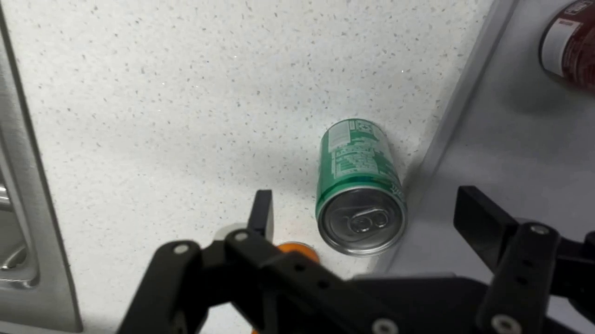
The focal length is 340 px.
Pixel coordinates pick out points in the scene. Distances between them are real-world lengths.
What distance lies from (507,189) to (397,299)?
26.7cm

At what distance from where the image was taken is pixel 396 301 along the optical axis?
0.085 meters

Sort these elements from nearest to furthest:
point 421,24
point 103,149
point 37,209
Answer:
point 421,24 → point 103,149 → point 37,209

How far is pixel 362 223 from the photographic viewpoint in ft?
0.671

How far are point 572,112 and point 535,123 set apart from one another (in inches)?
1.02

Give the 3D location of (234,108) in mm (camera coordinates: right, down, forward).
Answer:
(-55, -46, 285)

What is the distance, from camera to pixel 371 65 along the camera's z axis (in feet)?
0.849

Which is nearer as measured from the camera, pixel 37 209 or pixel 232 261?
pixel 232 261

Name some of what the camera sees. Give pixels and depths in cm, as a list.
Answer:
- green can [355,155]: 22.1 cm

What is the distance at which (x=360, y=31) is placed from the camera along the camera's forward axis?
24.8 centimetres

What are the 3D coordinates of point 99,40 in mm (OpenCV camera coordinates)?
(-157, -97, 266)

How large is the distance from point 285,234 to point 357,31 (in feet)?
0.680

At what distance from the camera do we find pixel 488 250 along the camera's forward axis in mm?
133

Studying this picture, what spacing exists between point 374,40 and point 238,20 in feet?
0.333

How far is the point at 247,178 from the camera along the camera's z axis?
319 mm

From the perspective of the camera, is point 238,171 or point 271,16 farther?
point 238,171

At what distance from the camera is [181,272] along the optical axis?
0.309 ft

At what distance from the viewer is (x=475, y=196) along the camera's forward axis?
0.476 feet
